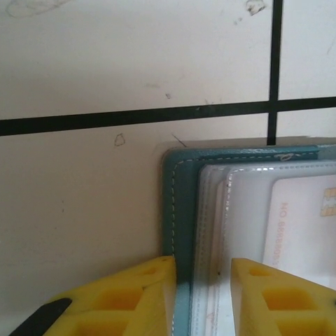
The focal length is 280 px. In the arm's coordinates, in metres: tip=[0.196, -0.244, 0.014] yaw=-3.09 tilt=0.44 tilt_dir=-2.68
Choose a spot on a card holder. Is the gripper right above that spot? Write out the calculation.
Card holder: at (169, 210)
Spot straight below the gripper: (203, 269)
Offset right in the image ≈ -0.010 m
Offset up in the image ≈ 0.022 m
Image right, in the arm's axes = (cos(yaw), sin(yaw)) = (cos(-3.09), sin(-3.09)) = (-0.999, -0.052)
Image up, in the arm's axes = (-sin(yaw), cos(yaw)) = (0.052, -0.999)
Move = offset right · image right + offset up · image up = -0.010 · (-0.999, -0.052) + 0.022 · (0.052, -0.999) = (0.011, -0.021) m
New position = tip + move = (0.196, -0.244) + (0.011, -0.021) = (0.207, -0.265) m
Length of the move = √(0.011² + (-0.021)²) = 0.024 m
Lined up (within 0.02 m)? 0.024 ≥ 0.02, so no
